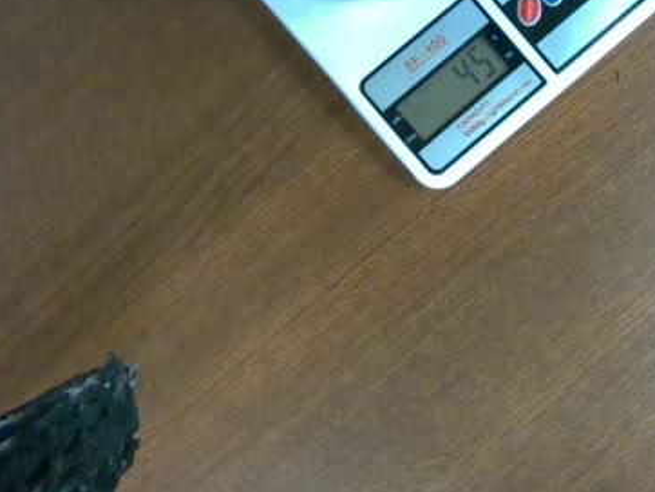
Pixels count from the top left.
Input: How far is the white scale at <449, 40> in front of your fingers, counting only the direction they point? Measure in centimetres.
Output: 20.3 centimetres
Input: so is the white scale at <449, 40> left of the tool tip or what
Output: No
